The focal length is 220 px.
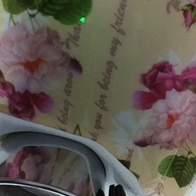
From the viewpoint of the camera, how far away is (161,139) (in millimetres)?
99

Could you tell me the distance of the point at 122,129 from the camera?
0.098 m

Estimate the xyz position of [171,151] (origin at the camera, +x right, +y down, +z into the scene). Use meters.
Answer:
(0.037, 0.028, 0.103)

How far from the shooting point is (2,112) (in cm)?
9.8

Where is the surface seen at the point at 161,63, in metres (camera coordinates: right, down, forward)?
(0.025, -0.014, 0.083)

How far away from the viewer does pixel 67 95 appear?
3.64 inches

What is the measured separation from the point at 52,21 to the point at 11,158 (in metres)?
0.060

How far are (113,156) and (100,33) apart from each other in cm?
5.9

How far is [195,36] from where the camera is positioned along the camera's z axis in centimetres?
7.6

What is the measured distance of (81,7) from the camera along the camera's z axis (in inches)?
2.98

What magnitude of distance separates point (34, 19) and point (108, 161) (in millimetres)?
72

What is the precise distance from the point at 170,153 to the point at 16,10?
3.82 inches

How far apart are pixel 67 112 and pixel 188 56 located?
0.057m

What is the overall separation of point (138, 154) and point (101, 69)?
0.047m

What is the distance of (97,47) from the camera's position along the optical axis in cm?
8.2

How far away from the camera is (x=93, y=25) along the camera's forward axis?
7.8cm

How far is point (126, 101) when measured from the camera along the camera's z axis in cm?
9.1

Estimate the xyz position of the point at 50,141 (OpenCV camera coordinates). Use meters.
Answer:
(-0.022, 0.020, 0.097)
